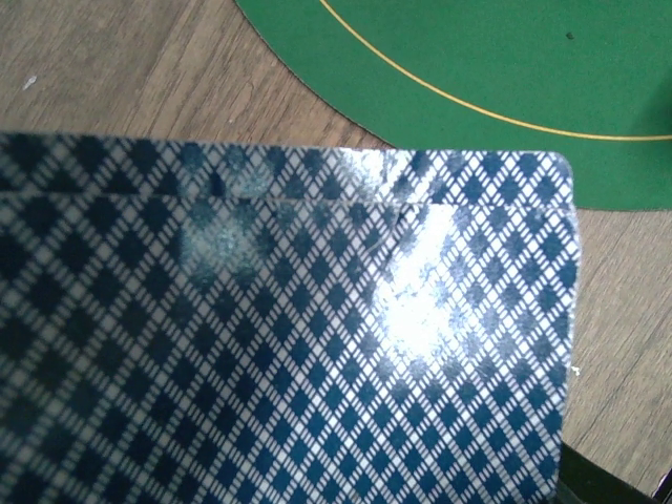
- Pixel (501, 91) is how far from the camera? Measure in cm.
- 20.7 cm or so.
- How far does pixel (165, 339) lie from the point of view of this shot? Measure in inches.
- I'd estimate 1.6 in.
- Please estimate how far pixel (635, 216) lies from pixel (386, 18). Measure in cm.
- roughly 16.1 cm
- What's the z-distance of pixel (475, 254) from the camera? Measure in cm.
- About 4.7 cm from the camera.
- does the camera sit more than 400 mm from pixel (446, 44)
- No
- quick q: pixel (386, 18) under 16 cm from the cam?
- No
